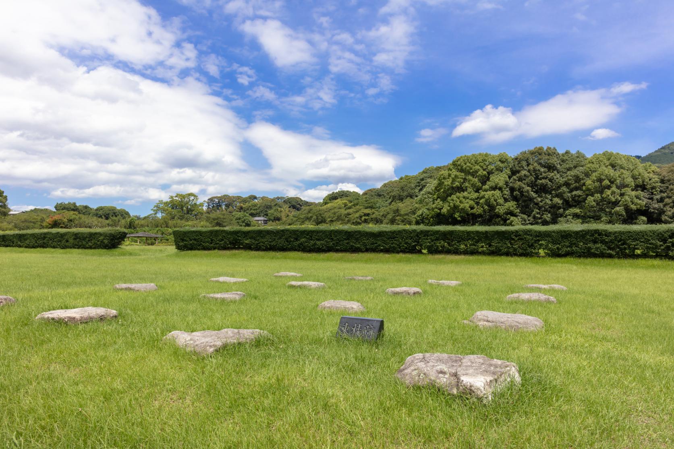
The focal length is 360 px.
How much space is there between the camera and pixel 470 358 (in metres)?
3.23

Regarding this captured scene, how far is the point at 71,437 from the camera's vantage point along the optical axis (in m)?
2.44

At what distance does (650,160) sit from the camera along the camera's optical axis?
59812 mm

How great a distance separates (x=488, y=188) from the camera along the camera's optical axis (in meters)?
31.0

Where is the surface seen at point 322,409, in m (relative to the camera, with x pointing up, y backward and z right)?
(-1.41, -2.73, -0.11)

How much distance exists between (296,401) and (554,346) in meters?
3.41

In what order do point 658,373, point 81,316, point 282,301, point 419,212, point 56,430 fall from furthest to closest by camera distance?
point 419,212, point 282,301, point 81,316, point 658,373, point 56,430

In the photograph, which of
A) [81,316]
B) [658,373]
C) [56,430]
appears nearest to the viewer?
[56,430]

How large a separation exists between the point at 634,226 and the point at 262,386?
20567mm

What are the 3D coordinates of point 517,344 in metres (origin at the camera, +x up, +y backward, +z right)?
(-1.45, -4.34, 2.17)

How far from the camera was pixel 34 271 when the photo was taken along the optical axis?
1257 centimetres

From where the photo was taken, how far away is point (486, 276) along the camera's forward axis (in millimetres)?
12945

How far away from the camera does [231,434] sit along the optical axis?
95.2 inches

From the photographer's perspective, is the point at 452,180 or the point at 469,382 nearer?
the point at 469,382

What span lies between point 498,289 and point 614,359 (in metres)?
5.12

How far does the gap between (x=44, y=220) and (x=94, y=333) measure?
6653 cm

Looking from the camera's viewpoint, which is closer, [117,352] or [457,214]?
[117,352]

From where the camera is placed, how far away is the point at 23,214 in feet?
203

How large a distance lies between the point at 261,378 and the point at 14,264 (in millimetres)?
18523

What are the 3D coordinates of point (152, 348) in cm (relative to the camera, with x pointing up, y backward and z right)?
(-140, -405, -208)

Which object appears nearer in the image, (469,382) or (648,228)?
(469,382)

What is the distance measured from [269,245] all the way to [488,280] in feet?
50.4

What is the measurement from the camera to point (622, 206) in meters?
27.4
